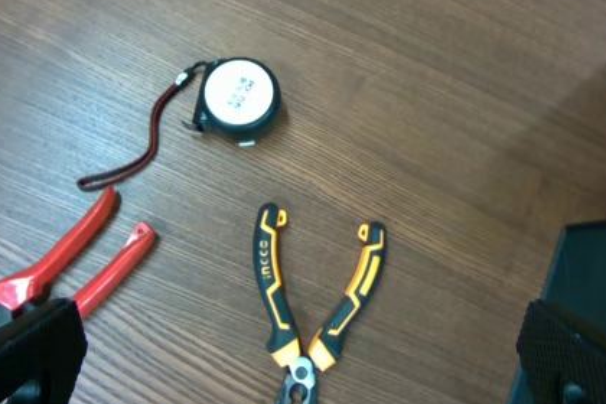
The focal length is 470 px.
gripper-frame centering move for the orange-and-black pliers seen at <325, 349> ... right by 13 mm, then down by 168 mm
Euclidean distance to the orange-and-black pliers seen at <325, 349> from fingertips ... 220 mm
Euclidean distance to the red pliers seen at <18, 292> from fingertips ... 255 mm
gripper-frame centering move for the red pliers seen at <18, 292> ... left by 171 mm, then down by 123 mm
